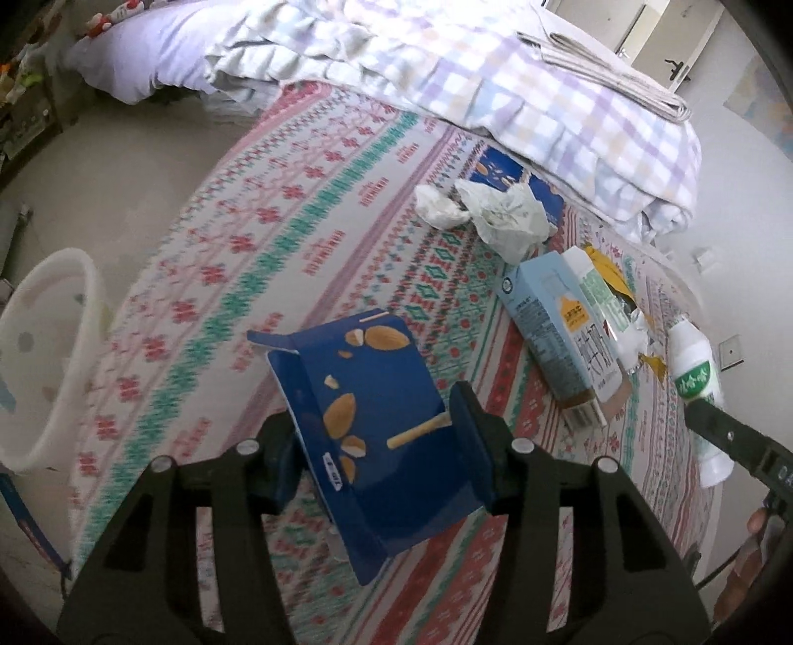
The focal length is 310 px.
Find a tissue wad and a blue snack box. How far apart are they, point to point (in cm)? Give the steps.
Tissue wad: pixel (437, 205), depth ≈ 20.4 cm
Blue snack box: pixel (377, 412), depth ≈ 10.6 cm
Gap across the image ≈ 11.8 cm
Depth gap = 20.4 - 10.6 = 9.8 cm
Straight-line distance = √(gap across the image² + depth gap²) = √(11.8² + 9.8²) = 15.3 cm
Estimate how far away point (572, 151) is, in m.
0.22
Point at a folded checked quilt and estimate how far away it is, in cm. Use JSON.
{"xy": [494, 90], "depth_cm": 21.7}
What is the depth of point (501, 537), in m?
0.13
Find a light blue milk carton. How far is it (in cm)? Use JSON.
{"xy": [554, 327], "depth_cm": 16.1}
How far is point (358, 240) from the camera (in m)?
0.19
